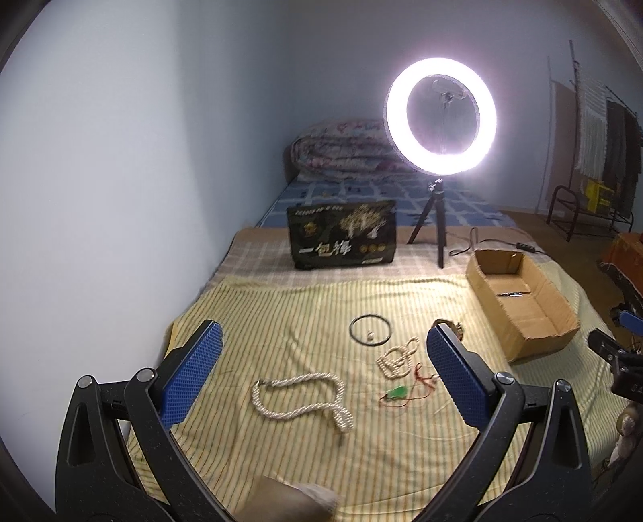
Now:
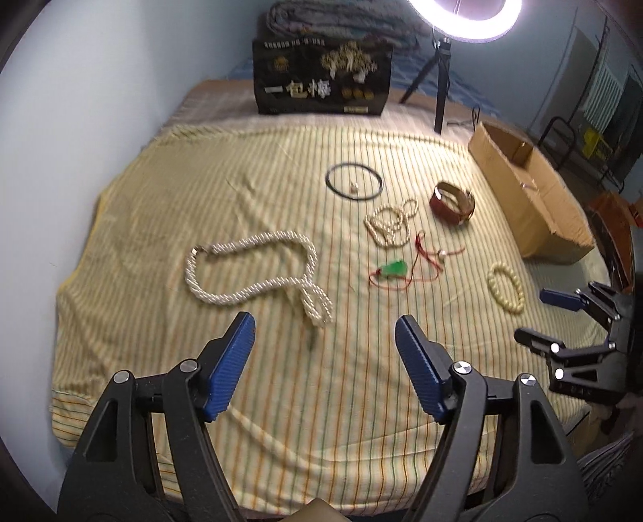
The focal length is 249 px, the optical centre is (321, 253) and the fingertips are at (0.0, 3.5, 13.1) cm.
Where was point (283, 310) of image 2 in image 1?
[321, 422]
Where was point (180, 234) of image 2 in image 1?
[245, 369]
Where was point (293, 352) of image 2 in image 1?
[327, 448]
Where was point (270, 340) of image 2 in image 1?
[312, 441]
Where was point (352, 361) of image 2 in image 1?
[367, 452]
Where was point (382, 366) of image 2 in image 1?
[387, 455]
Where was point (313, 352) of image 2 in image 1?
[341, 447]
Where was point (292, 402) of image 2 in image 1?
[326, 478]
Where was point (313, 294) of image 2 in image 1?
[341, 412]
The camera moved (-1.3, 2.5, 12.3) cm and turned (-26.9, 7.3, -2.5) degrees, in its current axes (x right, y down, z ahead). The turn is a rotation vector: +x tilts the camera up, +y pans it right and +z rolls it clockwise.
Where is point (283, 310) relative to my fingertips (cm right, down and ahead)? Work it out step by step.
Same point in image 1: (321, 422)
Lens distortion: too large to triangulate
Depth by eye ≈ 20.6 cm
Right of the camera ≈ -3.3 cm
Down from the camera ≈ 4.8 cm
Offset = (right, down, depth) − fingertips = (-3.3, 4.8, 20.6) − (0.0, 3.5, 13.1) = (-3.3, 1.3, 7.5) cm
Between the fingers? no
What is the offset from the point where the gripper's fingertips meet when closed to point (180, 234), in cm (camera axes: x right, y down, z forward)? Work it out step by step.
Same point in image 1: (245, 369)
Lens distortion: too large to triangulate
Depth by eye ≈ 23.4 cm
Right of the camera ≈ -15.2 cm
Down from the camera ≈ -2.1 cm
Offset = (right, down, depth) − fingertips = (-15.2, -2.1, 23.4) − (0.0, 3.5, 13.1) = (-15.2, -5.6, 10.3) cm
Between the fingers? no
